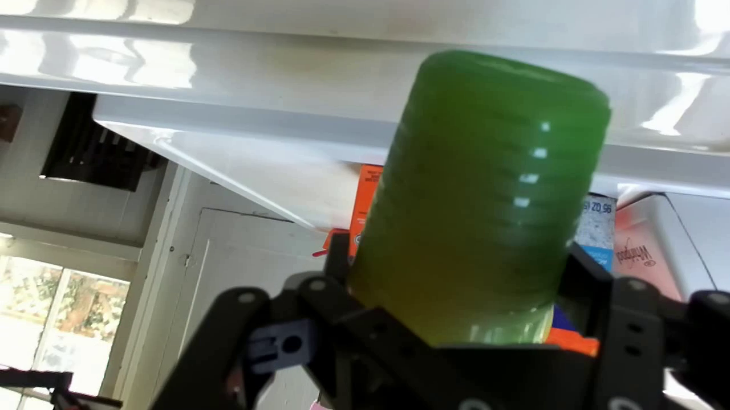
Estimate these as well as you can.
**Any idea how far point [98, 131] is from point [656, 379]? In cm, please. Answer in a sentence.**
Point [656, 379] lies at a distance from point [98, 131] of about 171.8cm.

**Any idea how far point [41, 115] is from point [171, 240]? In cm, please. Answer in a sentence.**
Point [171, 240] lies at a distance from point [41, 115] of about 78.1cm.

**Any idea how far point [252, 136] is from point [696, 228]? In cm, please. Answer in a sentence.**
Point [696, 228] lies at a distance from point [252, 136] of about 35.9cm.

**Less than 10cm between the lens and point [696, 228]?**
no

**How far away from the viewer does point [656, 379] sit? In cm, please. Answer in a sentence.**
The z-distance from the camera to point [656, 379] is 7.6cm.

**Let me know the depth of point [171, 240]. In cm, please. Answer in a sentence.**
The camera is separated from point [171, 240] by 142.4cm.

